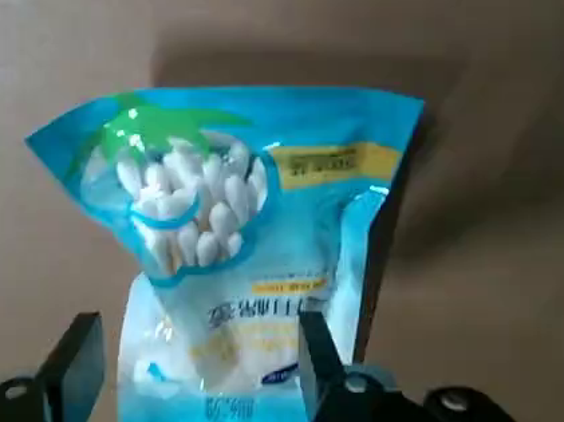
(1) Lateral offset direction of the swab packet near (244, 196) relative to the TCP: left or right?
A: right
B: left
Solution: A
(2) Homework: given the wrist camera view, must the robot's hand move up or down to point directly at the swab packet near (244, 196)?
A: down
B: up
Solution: B
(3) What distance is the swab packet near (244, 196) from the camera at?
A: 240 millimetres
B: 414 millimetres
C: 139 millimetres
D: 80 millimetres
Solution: C
